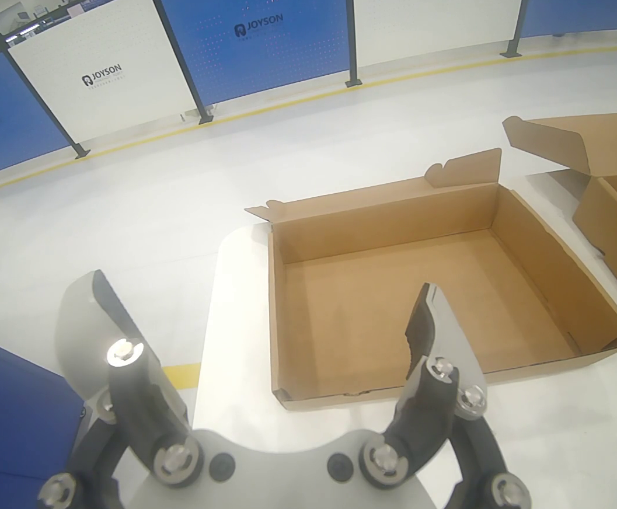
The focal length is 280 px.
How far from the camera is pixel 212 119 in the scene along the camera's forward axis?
2.842 metres

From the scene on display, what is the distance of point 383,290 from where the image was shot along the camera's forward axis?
1.211 feet

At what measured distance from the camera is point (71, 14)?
2061 millimetres

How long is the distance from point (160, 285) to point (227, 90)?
2.201 m

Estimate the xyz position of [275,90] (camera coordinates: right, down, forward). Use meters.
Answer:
(-0.331, -1.657, 2.868)

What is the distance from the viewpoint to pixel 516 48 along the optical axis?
9.111 feet

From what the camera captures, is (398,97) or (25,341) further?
(398,97)

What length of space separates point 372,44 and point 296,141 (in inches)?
50.86

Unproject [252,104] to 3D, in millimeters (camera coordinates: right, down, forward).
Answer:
(-577, -1546, 2902)

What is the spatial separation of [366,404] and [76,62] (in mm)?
3494

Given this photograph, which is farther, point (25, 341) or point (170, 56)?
point (170, 56)

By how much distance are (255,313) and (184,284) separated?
121.1 centimetres

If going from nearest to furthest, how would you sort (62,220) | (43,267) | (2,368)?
(2,368) < (43,267) < (62,220)

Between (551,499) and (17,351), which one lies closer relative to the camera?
(551,499)

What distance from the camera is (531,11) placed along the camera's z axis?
8.242 ft

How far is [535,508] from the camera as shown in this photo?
207mm

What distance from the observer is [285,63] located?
8.696ft

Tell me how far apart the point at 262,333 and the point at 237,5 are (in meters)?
2.891

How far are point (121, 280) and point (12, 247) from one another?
135.7cm

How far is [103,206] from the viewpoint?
2085 millimetres

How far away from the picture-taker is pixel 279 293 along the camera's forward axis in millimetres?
336

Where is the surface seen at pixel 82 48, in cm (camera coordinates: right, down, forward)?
(-196.3, -181.4, 222.8)

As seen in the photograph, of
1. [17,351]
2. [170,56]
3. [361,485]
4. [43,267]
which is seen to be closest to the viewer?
[361,485]
